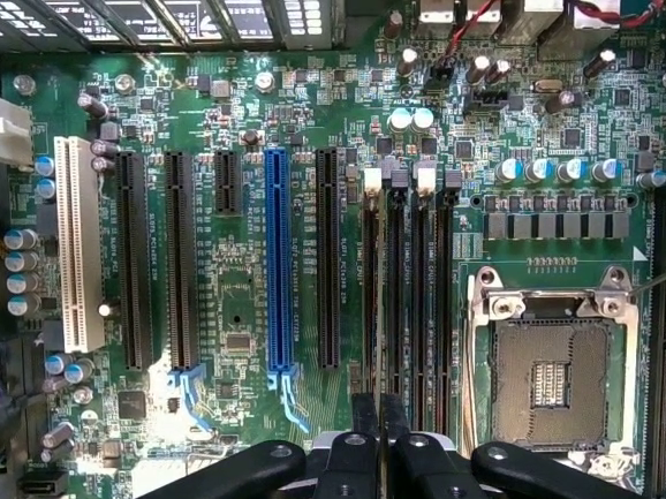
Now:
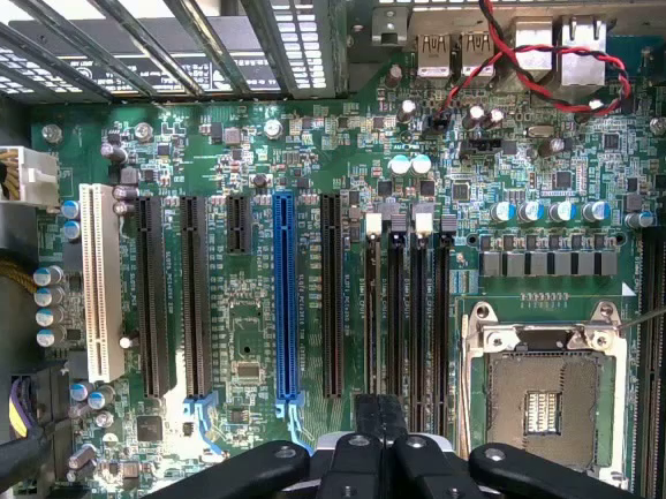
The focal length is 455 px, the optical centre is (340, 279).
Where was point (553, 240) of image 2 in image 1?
[561, 201]
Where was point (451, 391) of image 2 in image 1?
[454, 362]
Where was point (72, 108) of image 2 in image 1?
[46, 58]
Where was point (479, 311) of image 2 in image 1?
[484, 277]
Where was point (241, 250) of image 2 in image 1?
[230, 210]
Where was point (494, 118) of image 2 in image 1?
[501, 68]
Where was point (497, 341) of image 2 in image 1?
[503, 308]
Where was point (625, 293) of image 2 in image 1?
[636, 258]
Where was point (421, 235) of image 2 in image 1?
[423, 193]
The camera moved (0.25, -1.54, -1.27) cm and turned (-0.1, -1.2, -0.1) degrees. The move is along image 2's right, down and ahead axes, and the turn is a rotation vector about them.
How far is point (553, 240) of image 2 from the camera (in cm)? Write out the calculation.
In image 1: (561, 201)
Lens distortion: small
Corrected for the turn = (561, 201) rotated by (0.1, 1.2, 0.1) degrees = (573, 200)
Shift in y = 200 - 240 = -40 px
Pixels from centre = 200 - 279 = -79 px
Depth = (focal length * move down - pixels from centre * move ahead) / shift = (455 * (-1.54) - (-79) * (-1.27)) / (-40) = (-700.7 - 100.33) / (-40) = -801.03 / (-40) = 20.0 cm
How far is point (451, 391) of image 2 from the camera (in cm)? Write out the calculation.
In image 1: (454, 362)
Lens distortion: small
Corrected for the turn = (454, 362) rotated by (0.1, 1.2, 0.1) degrees = (464, 362)
Shift in y = 362 - 391 = -29 px
Pixels from centre = 362 - 279 = 83 px
Depth = (focal length * move down - pixels from centre * move ahead) / shift = (455 * (-1.54) - 83 * (-1.27)) / (-29) = (-700.7 - (-105.41)) / (-29) = -595.29 / (-29) = 20.5 cm
